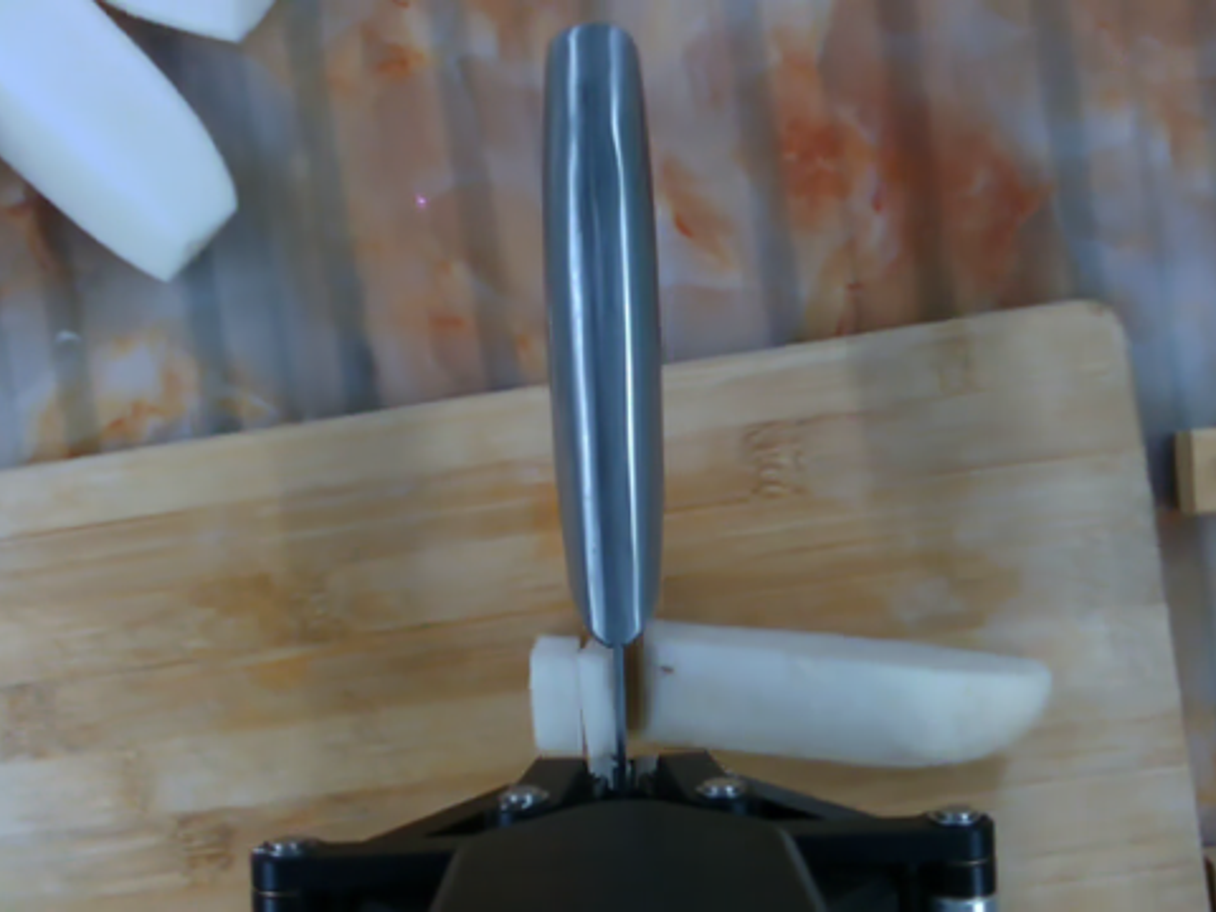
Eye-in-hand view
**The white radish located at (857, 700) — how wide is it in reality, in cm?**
3.0cm.

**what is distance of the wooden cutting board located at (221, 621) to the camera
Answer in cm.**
30.9cm.

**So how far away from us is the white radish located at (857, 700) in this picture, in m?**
0.276m.

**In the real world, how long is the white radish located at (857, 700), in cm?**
9.7cm.

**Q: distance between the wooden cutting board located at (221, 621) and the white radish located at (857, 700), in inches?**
6.6in.

